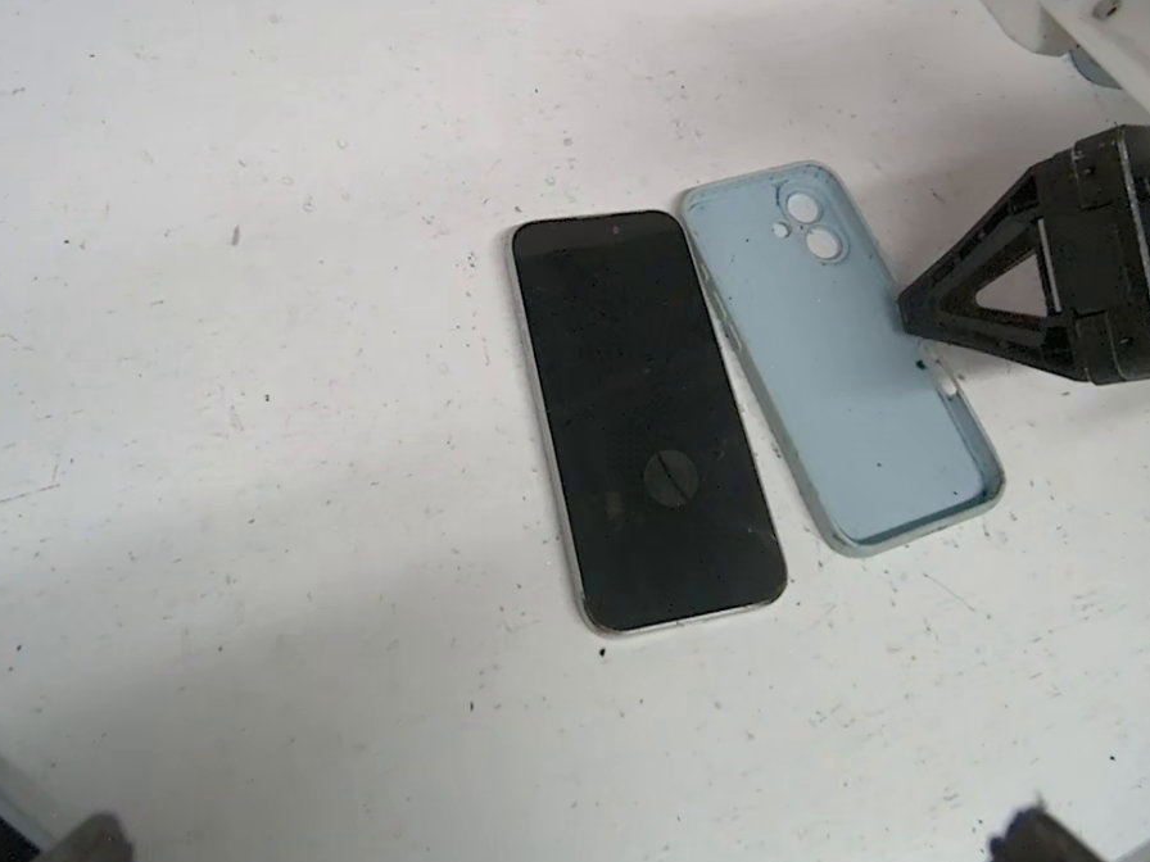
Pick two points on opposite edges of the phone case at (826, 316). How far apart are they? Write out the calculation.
Real size ~ 15.3 cm
Edge pixels: (760, 173), (926, 531)
Apparent size = sqrt((926 - 760)**2 + (531 - 173)**2) = 395 px
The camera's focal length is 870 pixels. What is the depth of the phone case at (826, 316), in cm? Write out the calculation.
Distance = focal length * real size / apparent size = 870 * 15.3 / 395 = 33.7 cm
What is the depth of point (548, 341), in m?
0.31
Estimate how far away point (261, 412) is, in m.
0.29
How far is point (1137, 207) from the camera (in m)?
0.24
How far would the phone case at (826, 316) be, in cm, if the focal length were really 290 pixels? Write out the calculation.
Distance = focal length * real size / apparent size = 290 * 15.3 / 395 = 11.2 cm
